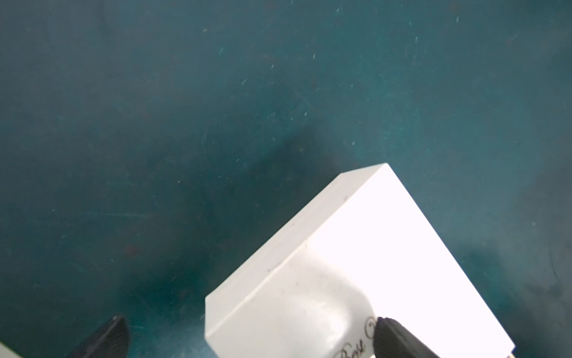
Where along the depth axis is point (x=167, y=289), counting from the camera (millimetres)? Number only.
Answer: 107
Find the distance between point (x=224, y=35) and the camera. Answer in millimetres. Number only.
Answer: 126
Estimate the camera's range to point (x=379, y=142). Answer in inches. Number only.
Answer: 5.7
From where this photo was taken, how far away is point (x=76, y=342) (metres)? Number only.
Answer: 0.095
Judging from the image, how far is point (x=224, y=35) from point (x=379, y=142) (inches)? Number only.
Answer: 3.7
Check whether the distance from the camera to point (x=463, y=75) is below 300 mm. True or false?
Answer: true
